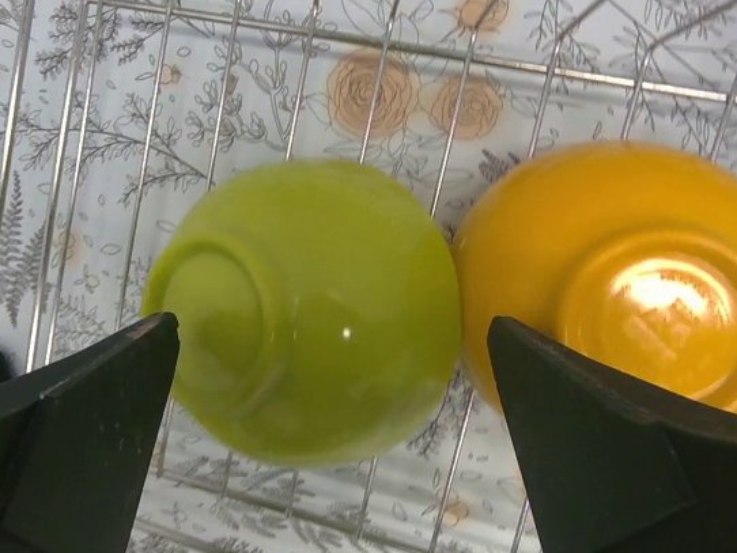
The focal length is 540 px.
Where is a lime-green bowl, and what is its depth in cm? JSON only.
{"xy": [307, 279], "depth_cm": 14.2}
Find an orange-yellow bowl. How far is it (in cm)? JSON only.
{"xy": [634, 252], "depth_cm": 13.2}
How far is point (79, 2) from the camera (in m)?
0.250
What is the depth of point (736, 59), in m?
0.201
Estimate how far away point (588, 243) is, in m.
0.135
